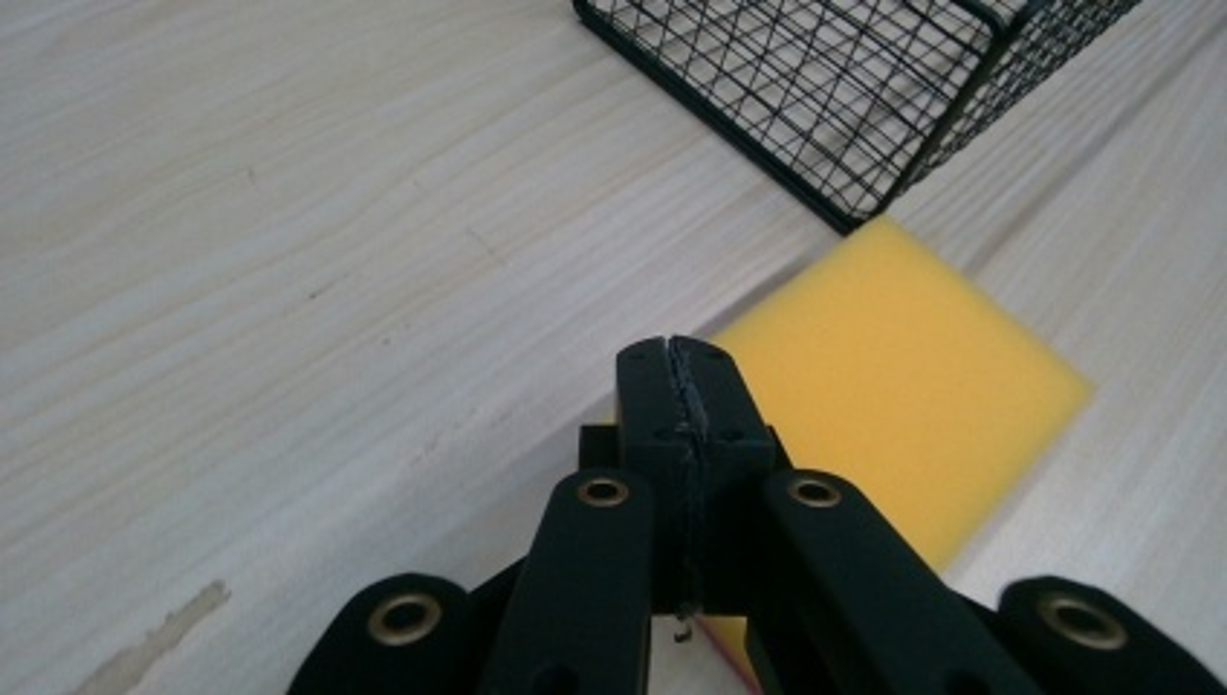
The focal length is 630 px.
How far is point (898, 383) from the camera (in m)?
0.150
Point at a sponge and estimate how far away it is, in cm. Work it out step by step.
Location: (913, 392)
Edges: (785, 287), (1011, 482)
Size in pixels = sqrt((1011 - 785)**2 + (482 - 287)**2) = 298 px
Real size ~ 6.8 cm
Depth = focal length * real size / size in pixels = 630 * 6.8 / 298 = 14.4 cm
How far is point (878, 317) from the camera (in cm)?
15.8
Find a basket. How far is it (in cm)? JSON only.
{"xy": [805, 59], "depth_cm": 24.6}
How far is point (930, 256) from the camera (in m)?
0.169
